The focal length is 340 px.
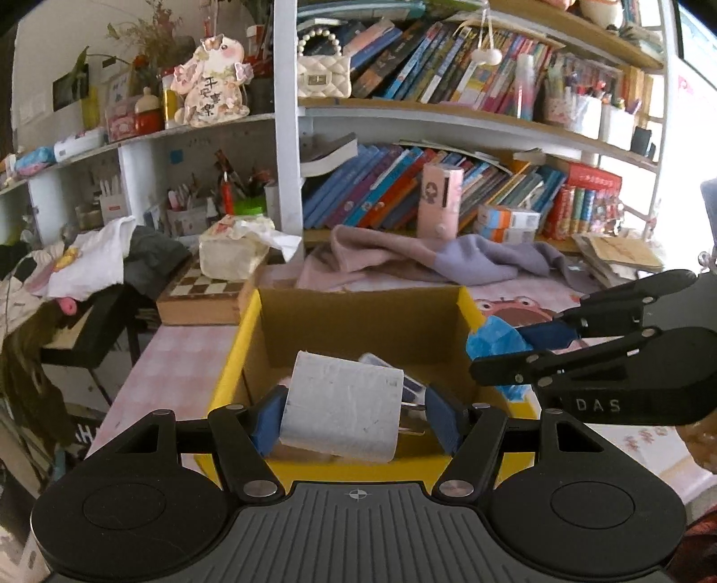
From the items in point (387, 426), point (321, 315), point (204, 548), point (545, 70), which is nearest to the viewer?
point (204, 548)

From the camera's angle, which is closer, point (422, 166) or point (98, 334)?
point (98, 334)

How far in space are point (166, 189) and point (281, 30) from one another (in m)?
0.57

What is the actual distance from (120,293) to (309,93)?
20.03 inches

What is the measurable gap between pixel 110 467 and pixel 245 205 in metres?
0.74

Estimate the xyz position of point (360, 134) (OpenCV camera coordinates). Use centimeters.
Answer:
(0.2, -45.6, 78.2)

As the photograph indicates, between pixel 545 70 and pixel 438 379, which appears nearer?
pixel 438 379

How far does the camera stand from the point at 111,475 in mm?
53

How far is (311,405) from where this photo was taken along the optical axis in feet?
0.44

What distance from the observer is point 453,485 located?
6.0 centimetres

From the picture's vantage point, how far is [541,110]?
583 mm

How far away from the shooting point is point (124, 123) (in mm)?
531

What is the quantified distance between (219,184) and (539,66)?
847mm

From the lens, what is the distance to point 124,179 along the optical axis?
59.9 cm

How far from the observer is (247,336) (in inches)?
12.11

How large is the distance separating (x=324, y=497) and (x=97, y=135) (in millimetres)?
960

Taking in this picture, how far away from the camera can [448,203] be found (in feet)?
2.05

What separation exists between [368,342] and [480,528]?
35.2cm

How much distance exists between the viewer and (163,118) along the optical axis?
540 mm

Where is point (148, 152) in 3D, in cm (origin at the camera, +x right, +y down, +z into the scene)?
(-55.3, -41.1, 67.3)

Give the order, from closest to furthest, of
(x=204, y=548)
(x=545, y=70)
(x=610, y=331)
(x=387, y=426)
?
1. (x=204, y=548)
2. (x=387, y=426)
3. (x=610, y=331)
4. (x=545, y=70)

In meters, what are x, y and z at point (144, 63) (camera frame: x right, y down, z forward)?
(-0.556, -0.635, 0.540)

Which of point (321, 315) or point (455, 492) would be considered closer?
point (455, 492)
